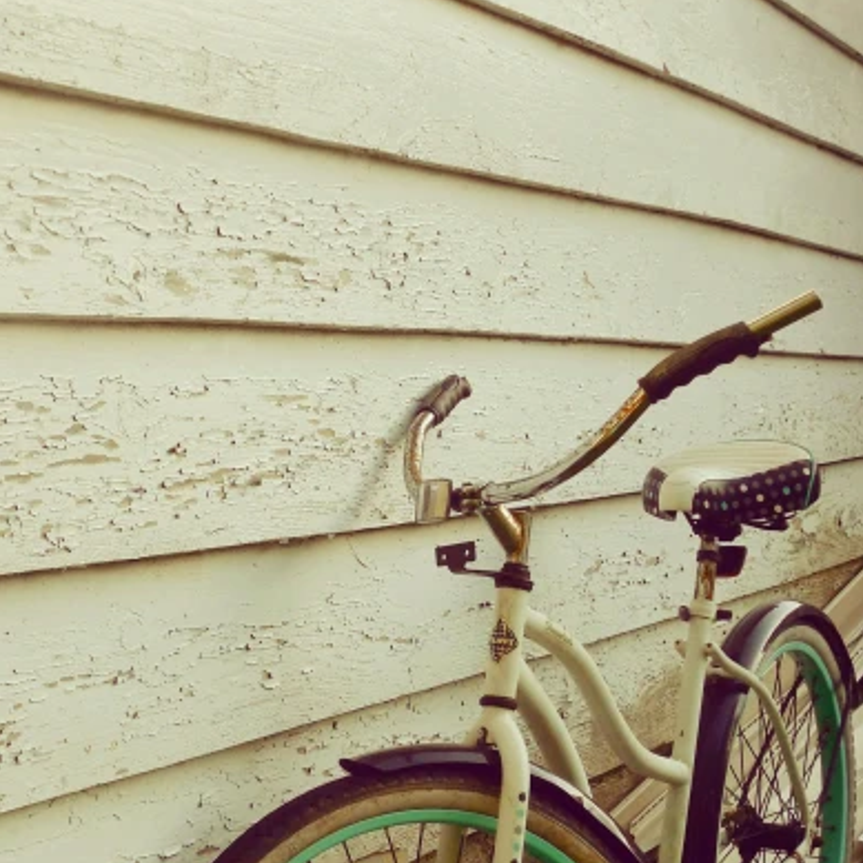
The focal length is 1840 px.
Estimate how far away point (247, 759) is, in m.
1.89
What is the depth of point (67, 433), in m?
1.64
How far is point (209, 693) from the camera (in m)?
1.82
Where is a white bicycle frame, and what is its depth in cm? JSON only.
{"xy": [569, 764], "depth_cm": 203.7}
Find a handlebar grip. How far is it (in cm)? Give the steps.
Location: (699, 360)
Opposite edges: (642, 389), (755, 333)
Size in the image = √((755 − 642)² + (389 − 333)²) = 126 px
Physical size ≈ 11.6 cm
Distance from the camera = focal length × physical size / size in the image = 1840 × 11.6 / 126 = 169.4 cm
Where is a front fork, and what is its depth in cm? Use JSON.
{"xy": [500, 850], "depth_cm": 183.5}
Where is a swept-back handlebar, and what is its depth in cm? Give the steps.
Location: (591, 444)
Opposite edges: (409, 489), (817, 307)
Size in the image = √((817 − 409)² + (489 − 307)²) = 447 px
Physical size ≈ 42.4 cm
Distance from the camera = focal length × physical size / size in the image = 1840 × 42.4 / 447 = 174.5 cm
